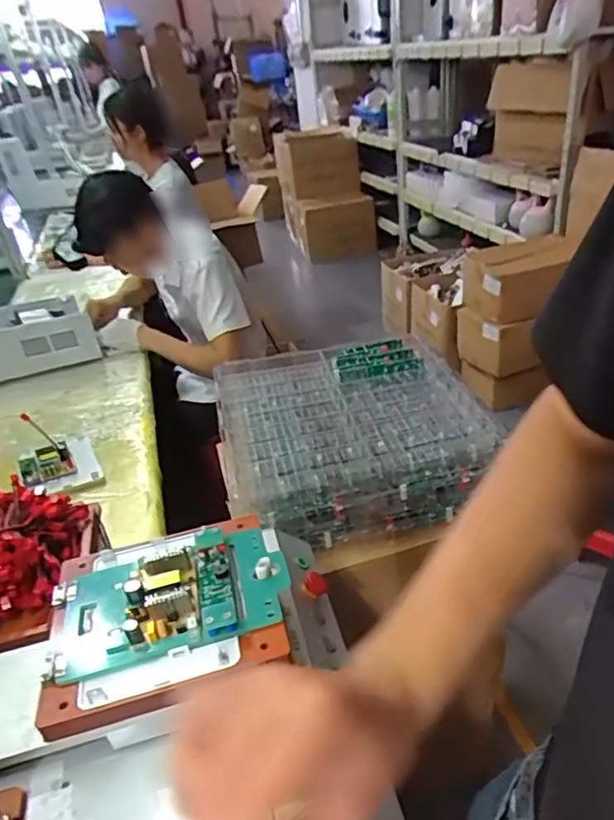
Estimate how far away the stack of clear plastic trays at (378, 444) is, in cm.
92.8
